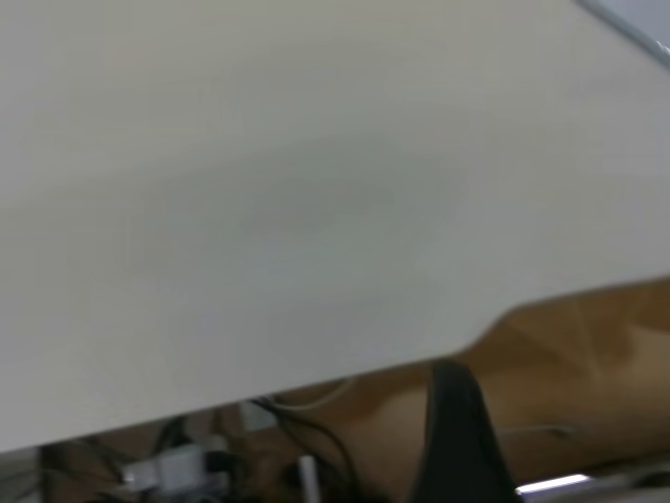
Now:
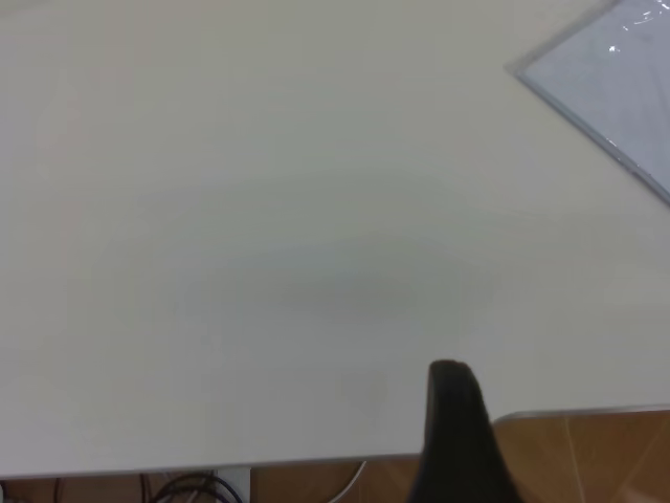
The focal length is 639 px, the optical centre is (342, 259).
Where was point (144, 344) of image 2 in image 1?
[138, 296]
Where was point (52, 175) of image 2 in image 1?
[0, 132]
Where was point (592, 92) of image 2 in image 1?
out of view
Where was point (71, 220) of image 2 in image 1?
[32, 178]
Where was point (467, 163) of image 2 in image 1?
[440, 46]
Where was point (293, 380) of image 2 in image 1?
[295, 308]
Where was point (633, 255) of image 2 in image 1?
[625, 119]
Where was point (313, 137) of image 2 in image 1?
[269, 42]
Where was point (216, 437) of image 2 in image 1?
[229, 376]
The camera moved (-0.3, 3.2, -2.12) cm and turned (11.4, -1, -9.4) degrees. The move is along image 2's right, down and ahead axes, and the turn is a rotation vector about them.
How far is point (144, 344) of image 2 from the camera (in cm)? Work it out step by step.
Match in image 1: (138, 296)
Lens distortion: small
With the camera's turn undone = (138, 296) rotated by (-11.4, 1, 9.4) degrees = (131, 391)
Parallax in y = 391 - 344 = 47 px
Pixels from centre = 391 - 259 = 132 px
Depth = (focal length * move down - pixels from centre * move ahead) / parallax = (639 * 3.2 - 132 * (-2.12)) / 47 = (2044.8 - (-279.84)) / 47 = 2324.64 / 47 = 49.5 cm
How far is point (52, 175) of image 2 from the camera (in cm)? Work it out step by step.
Match in image 1: (0, 132)
Lens distortion: small
With the camera's turn undone = (0, 132) rotated by (-11.4, 1, 9.4) degrees = (37, 210)
Parallax in y = 210 - 175 = 35 px
Pixels from centre = 210 - 259 = -49 px
Depth = (focal length * move down - pixels from centre * move ahead) / parallax = (639 * 3.2 - (-49) * (-2.12)) / 35 = (2044.8 - 103.88) / 35 = 1940.92 / 35 = 55.5 cm
